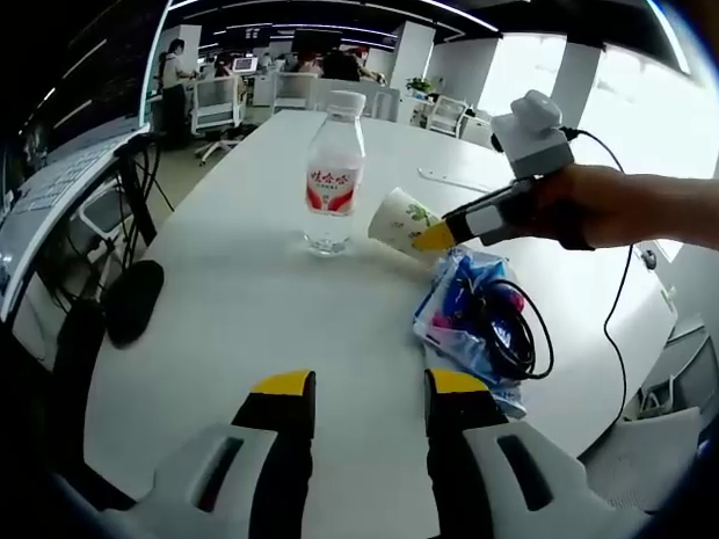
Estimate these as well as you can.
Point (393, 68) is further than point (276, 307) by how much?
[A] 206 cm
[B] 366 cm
[B]
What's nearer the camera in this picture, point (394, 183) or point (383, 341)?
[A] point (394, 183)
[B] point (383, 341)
[B]
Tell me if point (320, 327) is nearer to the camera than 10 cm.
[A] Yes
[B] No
[B]
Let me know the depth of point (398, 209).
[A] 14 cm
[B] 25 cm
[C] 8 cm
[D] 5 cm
[B]
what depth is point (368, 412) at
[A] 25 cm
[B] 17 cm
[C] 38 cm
[B]
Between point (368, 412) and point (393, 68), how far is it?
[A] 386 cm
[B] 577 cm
[B]
